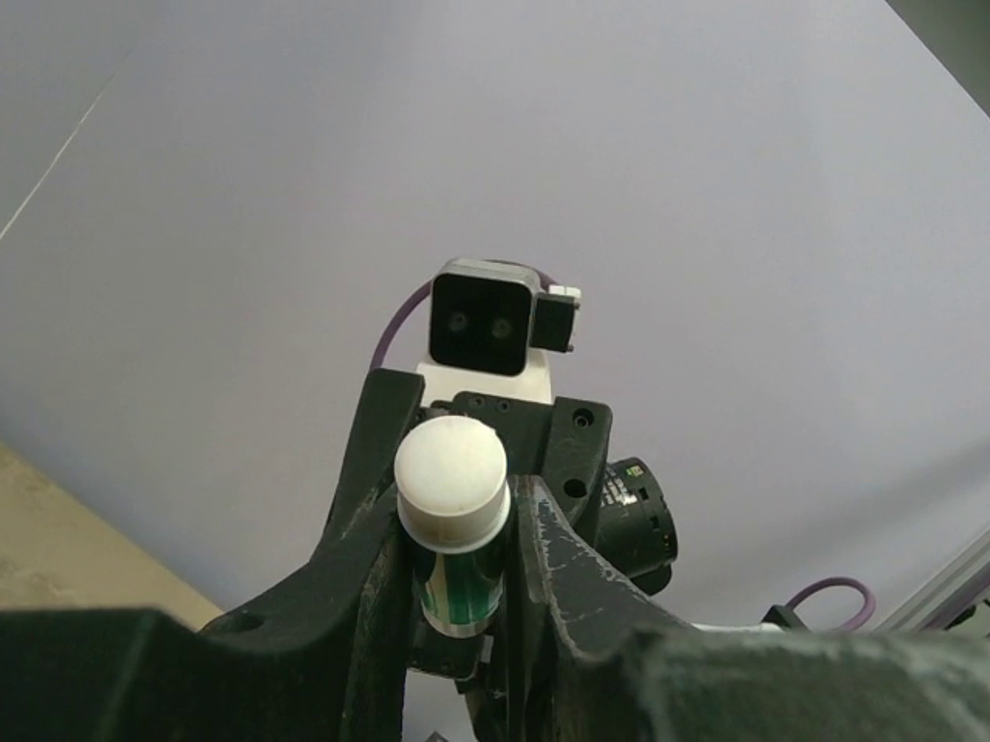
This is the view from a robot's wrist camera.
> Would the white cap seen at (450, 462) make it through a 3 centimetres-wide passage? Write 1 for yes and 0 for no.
1
